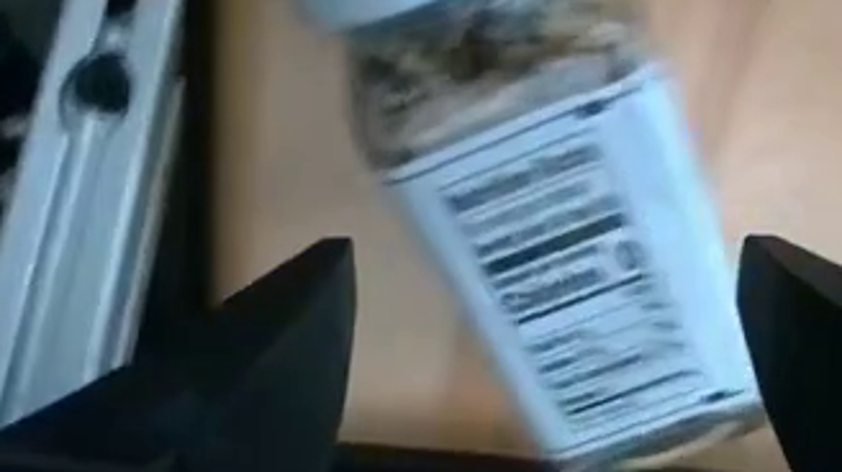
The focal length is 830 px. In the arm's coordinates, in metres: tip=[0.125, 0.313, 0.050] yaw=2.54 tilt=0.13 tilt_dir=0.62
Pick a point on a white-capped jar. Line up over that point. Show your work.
White-capped jar: pixel (519, 132)
Spot straight below the gripper: (552, 235)
Gap right in the picture ≈ -0.005 m
Gap up in the picture ≈ 0.016 m
Picture right, in the arm's axes = (cos(yaw), sin(yaw)) = (cos(2.54), sin(2.54)) = (-0.824, 0.566)
Picture up, in the arm's axes = (-sin(yaw), cos(yaw)) = (-0.566, -0.824)
Move = gap right × picture right + gap up × picture up = -0.005 × (-0.824, 0.566) + 0.016 × (-0.566, -0.824) = (-0.005, -0.016) m
Target = tip + move = (0.125, 0.313) + (-0.005, -0.016) = (0.120, 0.297) m
Length of the move = √((-0.005)² + (-0.016)²) = 0.017 m
Lined up before moving (within 0.02 m)? 0.017 < 0.02, so yes
